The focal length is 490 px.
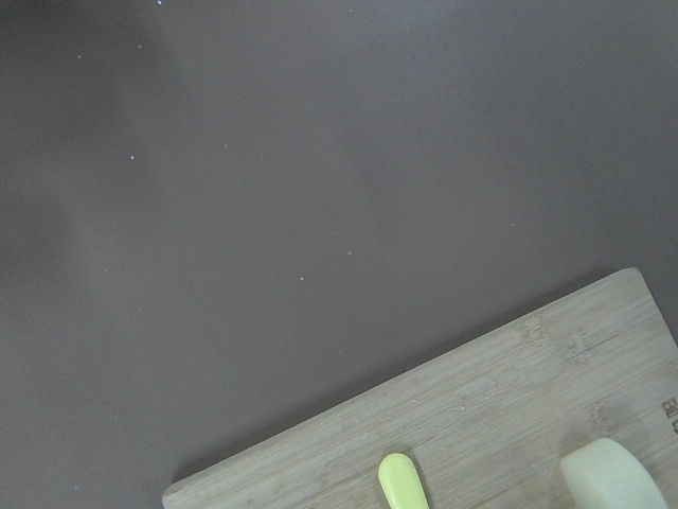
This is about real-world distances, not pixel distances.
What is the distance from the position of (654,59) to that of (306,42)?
0.258 m

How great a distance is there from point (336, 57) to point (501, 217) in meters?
0.159

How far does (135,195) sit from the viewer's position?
31.7cm

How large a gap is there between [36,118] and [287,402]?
0.801 ft

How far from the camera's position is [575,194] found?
346 millimetres

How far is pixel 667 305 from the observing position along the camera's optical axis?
340mm

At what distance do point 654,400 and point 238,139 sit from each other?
0.319m

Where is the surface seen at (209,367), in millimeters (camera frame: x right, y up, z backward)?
(-81, -70, -309)

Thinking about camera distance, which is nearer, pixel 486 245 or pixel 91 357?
pixel 91 357

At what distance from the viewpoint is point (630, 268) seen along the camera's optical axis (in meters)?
0.328

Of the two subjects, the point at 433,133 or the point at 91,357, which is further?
the point at 433,133

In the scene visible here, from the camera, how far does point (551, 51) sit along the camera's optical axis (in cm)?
35.7

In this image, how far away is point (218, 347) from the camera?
12.23 inches

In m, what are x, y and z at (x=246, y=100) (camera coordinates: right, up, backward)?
(-0.062, 0.105, -0.331)

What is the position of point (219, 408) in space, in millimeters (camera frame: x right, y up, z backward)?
(-74, -95, -306)

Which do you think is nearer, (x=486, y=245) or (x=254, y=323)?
(x=254, y=323)

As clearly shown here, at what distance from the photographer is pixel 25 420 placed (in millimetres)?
295

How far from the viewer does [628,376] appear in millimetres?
316

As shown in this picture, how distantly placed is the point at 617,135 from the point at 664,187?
5.0 centimetres

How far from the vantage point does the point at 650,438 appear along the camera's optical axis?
0.311m

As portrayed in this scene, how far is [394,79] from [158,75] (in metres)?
0.160
